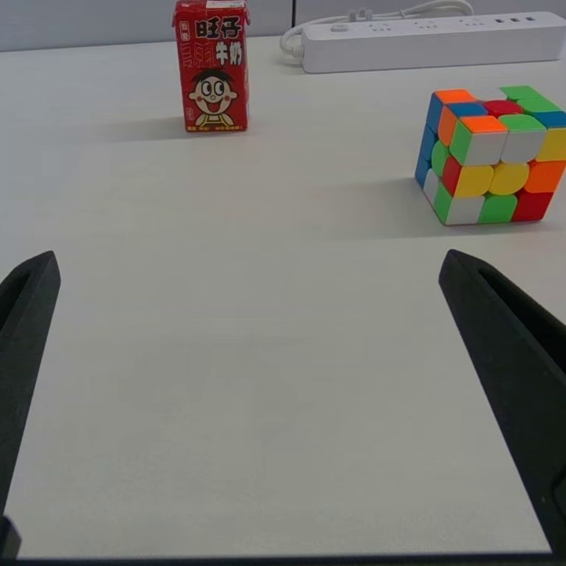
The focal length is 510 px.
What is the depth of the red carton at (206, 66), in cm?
36.2
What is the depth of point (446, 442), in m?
0.186
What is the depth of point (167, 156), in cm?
36.7
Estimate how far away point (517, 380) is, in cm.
9.1
